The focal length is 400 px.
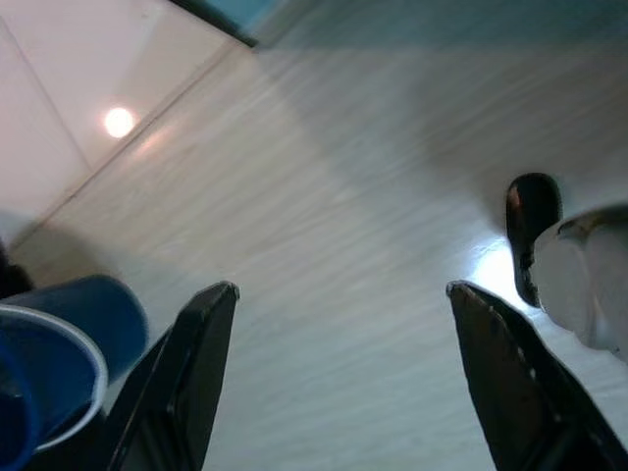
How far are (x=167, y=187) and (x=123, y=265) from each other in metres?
0.200

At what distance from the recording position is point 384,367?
2.162 ft

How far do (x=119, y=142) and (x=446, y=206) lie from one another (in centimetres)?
62.9

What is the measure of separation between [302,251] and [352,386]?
245mm

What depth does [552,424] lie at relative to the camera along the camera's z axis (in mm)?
65

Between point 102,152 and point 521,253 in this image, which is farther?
point 102,152

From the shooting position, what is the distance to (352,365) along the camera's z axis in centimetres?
67.7

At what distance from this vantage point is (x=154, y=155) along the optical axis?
76.0 cm

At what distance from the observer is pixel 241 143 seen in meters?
0.699

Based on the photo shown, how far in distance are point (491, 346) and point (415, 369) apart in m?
0.600

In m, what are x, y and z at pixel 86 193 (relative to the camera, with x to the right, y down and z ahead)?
(-0.474, -0.085, 0.827)

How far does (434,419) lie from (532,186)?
1.286 feet

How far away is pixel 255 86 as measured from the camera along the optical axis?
682mm

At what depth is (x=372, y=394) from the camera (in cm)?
67.2

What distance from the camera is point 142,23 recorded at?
69.5cm

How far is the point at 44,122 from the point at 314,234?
617 millimetres

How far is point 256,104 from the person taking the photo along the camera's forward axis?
685mm

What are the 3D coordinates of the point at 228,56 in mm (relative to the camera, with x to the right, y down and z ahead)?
(-151, -310, 693)

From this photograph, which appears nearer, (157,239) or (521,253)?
(521,253)

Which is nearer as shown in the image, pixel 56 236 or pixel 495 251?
pixel 495 251

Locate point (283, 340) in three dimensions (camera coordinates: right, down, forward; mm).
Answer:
(-57, 189, 710)
